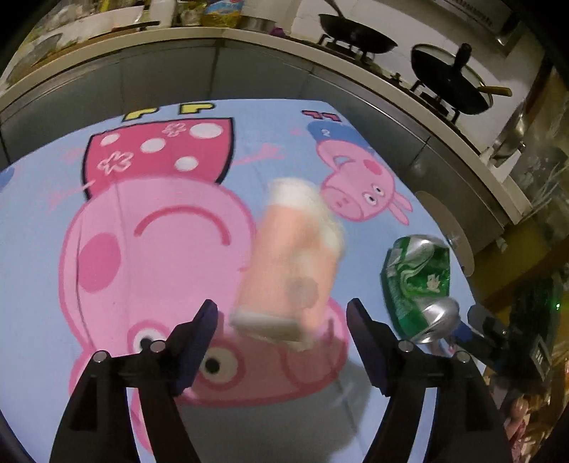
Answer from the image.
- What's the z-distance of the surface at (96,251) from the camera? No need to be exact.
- 0.12 m
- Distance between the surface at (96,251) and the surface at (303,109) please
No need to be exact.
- 0.37 m
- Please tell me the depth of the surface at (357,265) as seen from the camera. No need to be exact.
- 0.19 m
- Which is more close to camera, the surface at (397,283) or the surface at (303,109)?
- the surface at (397,283)
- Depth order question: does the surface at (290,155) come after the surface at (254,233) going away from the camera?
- yes
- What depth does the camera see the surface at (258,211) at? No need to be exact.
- 0.19 m
